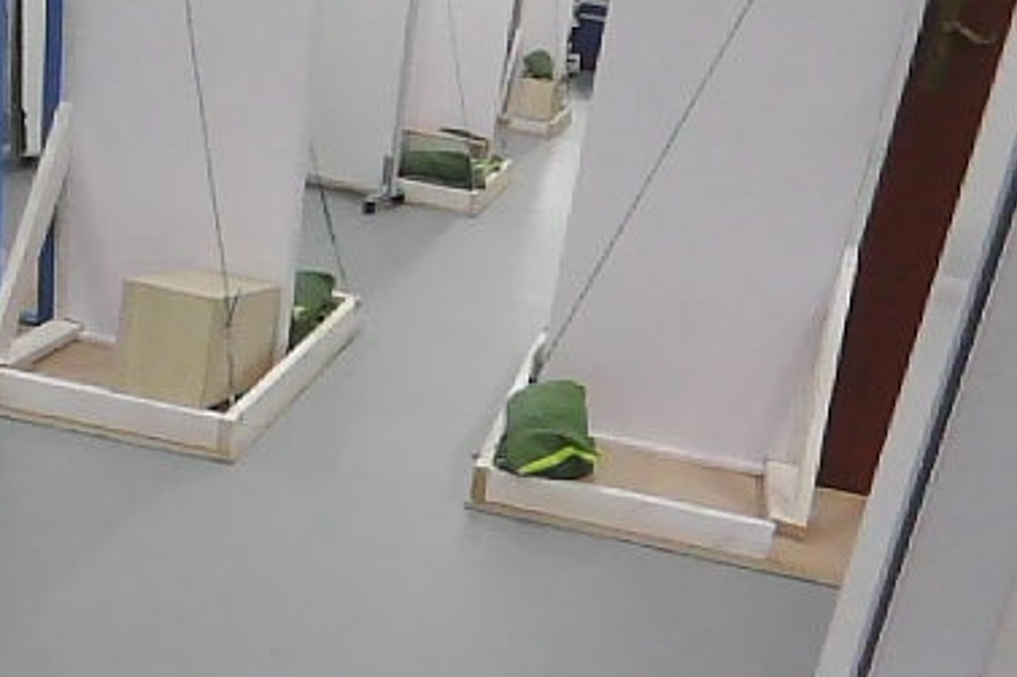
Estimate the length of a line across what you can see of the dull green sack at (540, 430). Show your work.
True span ≈ 17.4 cm
Edges: (505, 430), (586, 430)
Apparent span = 586 - 505 = 81 px
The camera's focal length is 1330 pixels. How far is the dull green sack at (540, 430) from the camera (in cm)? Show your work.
Distance = focal length × true span / apparent span = 1330 × 17.4 / 81 = 285.7 cm
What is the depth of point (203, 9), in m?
3.001
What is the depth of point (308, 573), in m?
2.396
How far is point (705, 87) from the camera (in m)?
2.956
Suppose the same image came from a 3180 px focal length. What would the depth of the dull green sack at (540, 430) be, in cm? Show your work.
Distance = focal length × true span / apparent span = 3180 × 17.4 / 81 = 683.1 cm
